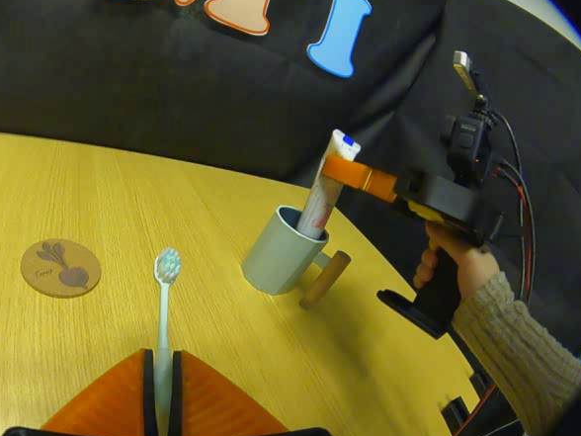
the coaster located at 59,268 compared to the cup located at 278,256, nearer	The coaster
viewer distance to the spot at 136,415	0.075m
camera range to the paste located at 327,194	0.331m
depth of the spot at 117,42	0.370m
